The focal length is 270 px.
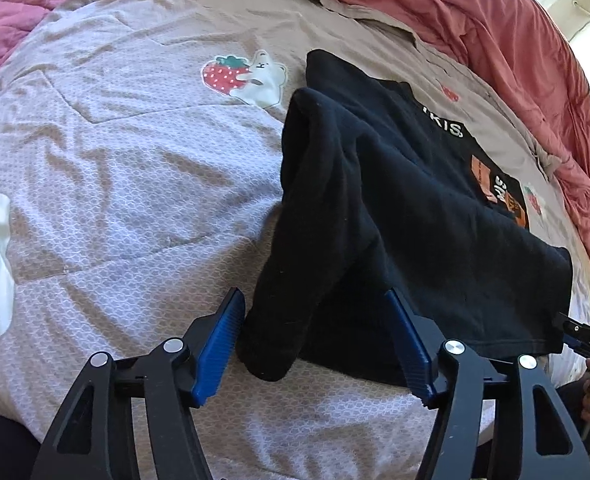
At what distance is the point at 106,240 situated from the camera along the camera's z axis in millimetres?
121

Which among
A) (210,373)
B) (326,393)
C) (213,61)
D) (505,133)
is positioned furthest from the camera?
(505,133)

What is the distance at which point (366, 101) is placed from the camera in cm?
22.3

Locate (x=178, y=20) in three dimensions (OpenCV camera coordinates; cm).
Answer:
(-14.7, -25.9, 22.1)

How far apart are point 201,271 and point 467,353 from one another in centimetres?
12.8

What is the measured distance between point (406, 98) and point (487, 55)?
47.7cm

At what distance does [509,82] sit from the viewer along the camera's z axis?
460 millimetres

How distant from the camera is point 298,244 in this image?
9.9 cm

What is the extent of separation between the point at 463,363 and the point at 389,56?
0.453m

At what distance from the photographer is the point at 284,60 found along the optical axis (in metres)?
0.251

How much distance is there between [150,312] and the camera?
0.121 m

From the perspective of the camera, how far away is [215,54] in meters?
0.222

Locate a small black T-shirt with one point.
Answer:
(400, 193)

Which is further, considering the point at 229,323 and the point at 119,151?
the point at 119,151

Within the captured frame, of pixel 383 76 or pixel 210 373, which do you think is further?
pixel 383 76

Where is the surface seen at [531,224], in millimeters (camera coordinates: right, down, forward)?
(414, -22, 338)

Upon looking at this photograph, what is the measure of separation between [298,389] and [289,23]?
415mm

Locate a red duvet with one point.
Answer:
[509, 36]

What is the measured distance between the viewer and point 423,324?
8.3 cm
